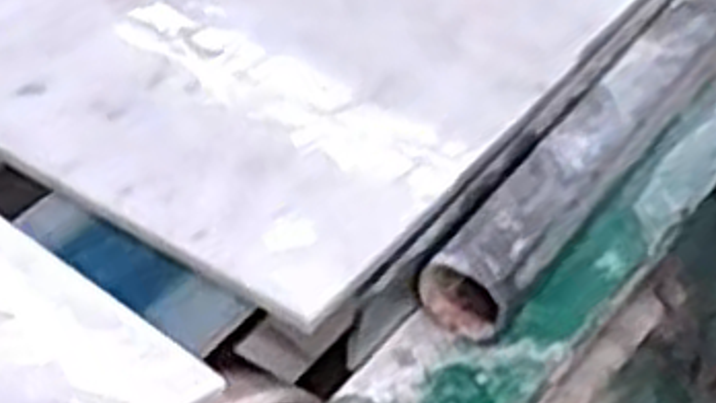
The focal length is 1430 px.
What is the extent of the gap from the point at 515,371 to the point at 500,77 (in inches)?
5.99

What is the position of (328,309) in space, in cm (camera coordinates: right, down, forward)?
(-1.2, 4.3, 56.7)

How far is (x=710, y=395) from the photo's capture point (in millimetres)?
821

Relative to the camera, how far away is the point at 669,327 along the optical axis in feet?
2.546

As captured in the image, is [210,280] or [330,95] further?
[330,95]

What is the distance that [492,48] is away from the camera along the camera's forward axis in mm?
677

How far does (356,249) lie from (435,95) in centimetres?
10.3

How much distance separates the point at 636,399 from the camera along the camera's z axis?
0.809 meters

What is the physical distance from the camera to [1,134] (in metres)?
0.633

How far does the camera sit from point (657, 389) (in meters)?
0.835

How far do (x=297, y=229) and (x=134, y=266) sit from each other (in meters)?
0.069

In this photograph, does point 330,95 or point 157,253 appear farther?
point 330,95

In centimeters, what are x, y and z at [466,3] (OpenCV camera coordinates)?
(5.2, -9.7, 70.6)

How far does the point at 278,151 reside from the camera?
62.1 cm

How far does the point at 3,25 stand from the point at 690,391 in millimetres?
422

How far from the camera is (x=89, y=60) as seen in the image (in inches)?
26.28

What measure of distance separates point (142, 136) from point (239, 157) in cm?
4.8

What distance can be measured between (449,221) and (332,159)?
0.062m

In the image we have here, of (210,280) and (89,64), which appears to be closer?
(210,280)

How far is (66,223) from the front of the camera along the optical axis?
1.975ft

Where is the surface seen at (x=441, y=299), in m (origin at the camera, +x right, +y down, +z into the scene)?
(0.034, 0.040, 0.593)
